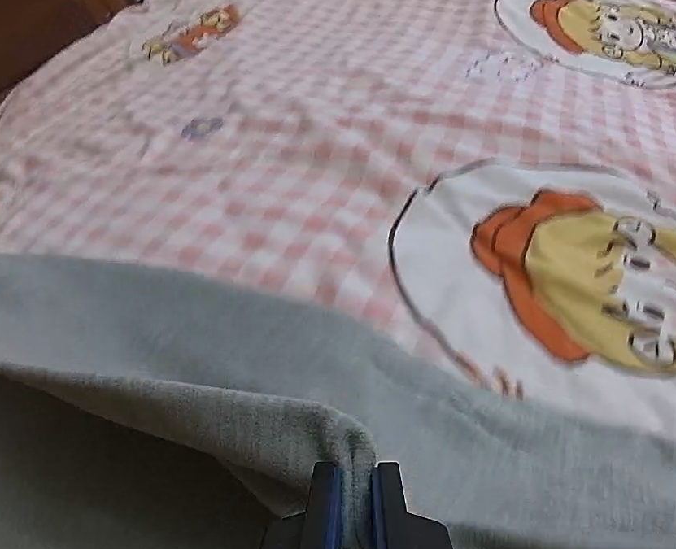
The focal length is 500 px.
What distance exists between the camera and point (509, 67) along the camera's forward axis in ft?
1.994

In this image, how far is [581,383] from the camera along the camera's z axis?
0.242m

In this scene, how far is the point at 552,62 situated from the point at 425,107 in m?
0.268

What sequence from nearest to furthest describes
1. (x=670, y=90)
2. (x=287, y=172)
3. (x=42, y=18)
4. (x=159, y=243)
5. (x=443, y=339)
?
(x=443, y=339)
(x=159, y=243)
(x=287, y=172)
(x=670, y=90)
(x=42, y=18)

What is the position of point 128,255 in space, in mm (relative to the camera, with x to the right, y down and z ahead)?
(-163, -18, 367)

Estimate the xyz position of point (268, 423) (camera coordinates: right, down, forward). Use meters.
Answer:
(-0.019, 0.040, 0.132)

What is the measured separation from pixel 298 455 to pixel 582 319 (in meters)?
0.221

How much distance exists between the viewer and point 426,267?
0.323m

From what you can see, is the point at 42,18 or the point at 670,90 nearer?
the point at 670,90

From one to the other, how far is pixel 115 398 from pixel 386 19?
786 mm

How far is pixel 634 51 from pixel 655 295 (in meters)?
0.536

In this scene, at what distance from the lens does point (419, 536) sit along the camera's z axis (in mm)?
83

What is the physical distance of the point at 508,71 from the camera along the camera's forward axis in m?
0.597

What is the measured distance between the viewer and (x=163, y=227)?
0.390m

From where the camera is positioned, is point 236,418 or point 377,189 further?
point 377,189

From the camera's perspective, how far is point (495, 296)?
299mm

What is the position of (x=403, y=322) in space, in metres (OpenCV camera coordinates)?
(0.038, 0.027, 0.286)

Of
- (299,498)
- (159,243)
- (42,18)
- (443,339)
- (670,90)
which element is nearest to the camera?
(299,498)

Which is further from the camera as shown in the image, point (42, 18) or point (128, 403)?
point (42, 18)

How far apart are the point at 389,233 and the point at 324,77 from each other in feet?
1.132

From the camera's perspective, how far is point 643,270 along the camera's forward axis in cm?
30.8

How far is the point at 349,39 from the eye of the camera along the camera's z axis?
0.718 metres

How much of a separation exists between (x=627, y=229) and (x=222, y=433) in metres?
0.337
